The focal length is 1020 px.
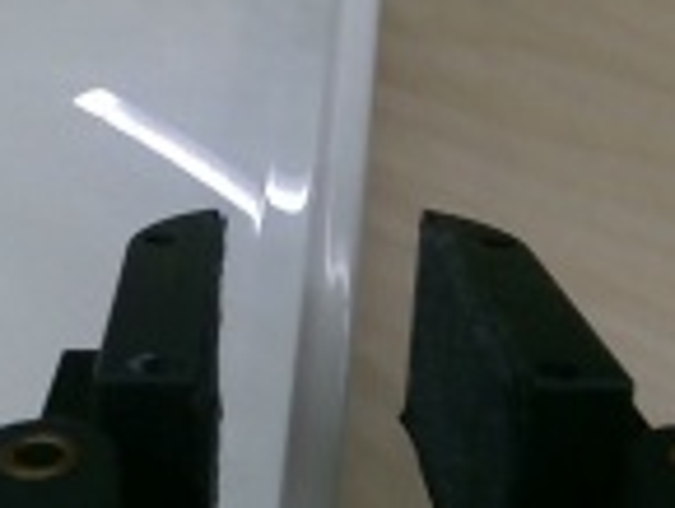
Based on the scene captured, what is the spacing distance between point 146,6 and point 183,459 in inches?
7.51

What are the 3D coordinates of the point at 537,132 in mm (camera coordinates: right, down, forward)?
(43, -27, 226)

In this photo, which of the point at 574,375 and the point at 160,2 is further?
the point at 160,2

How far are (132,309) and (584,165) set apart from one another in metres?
0.157

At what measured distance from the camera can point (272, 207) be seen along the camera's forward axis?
0.220 meters

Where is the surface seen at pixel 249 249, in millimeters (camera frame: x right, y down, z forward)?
(-19, -1, 215)

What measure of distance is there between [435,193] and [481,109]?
24 mm

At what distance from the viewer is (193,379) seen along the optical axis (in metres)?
0.075

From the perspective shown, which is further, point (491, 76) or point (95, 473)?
point (491, 76)

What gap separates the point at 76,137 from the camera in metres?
0.229

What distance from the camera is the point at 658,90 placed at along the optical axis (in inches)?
9.15

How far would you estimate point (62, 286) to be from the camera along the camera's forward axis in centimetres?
21.1

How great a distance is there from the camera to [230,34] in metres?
0.242

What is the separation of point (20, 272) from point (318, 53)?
0.283 ft

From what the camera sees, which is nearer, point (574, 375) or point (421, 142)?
point (574, 375)

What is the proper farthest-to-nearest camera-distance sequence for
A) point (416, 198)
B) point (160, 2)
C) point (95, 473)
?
point (160, 2) → point (416, 198) → point (95, 473)

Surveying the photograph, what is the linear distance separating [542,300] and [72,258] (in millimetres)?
147

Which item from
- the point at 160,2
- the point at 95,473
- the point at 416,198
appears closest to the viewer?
the point at 95,473

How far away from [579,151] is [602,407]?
15.5cm

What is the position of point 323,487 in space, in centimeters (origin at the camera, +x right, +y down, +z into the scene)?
(-0.2, 2.0, 8.9)

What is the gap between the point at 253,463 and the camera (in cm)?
19.3

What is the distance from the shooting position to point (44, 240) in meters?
0.216

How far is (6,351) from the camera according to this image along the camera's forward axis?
0.204m
